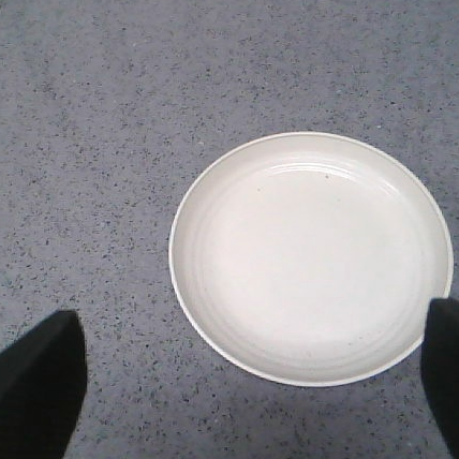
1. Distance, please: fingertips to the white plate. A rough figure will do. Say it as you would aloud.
Eleven inches.
